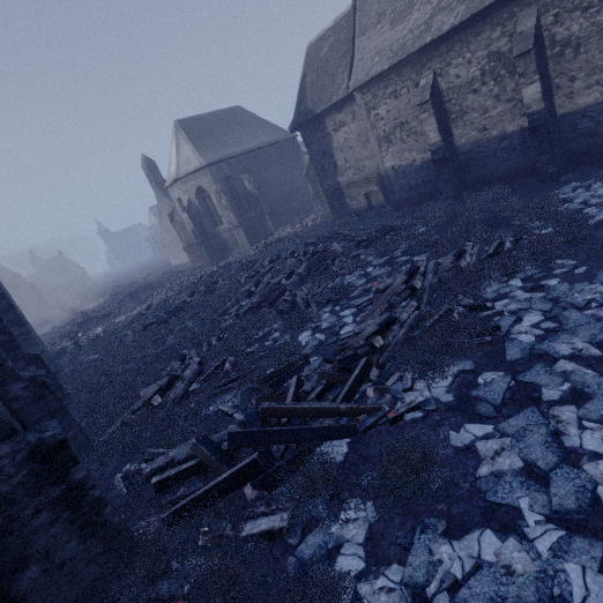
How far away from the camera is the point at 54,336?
27.6 meters

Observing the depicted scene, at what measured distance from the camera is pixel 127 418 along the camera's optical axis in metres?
8.62

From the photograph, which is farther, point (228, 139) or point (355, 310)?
point (228, 139)

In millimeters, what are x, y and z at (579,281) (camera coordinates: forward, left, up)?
(6769, -5351, 394)

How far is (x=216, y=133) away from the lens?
3218cm

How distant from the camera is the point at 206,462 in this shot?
5.76 metres

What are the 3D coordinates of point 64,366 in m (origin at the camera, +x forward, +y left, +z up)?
(17.85, 10.81, -2.94)

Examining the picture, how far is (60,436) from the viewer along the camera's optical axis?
4465mm

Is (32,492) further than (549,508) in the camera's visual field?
Yes

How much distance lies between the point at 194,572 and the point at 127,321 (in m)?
18.8

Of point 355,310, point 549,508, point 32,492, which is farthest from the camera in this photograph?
point 355,310

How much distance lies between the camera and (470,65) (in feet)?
47.7

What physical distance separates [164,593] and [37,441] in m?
2.25

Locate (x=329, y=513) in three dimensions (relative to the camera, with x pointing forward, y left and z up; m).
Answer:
(4.55, -0.36, -2.53)

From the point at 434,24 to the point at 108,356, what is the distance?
19.4 metres

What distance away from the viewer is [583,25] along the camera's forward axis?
11.5m

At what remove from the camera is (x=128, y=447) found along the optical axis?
8.26 meters

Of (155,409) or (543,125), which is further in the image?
(543,125)

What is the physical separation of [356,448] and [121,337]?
15.8 metres

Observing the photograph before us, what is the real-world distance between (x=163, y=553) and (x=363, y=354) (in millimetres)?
4217

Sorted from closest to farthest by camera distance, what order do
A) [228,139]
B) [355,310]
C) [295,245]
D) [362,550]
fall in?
[362,550]
[355,310]
[295,245]
[228,139]

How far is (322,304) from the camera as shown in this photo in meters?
11.4

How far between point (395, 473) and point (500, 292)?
4.88m
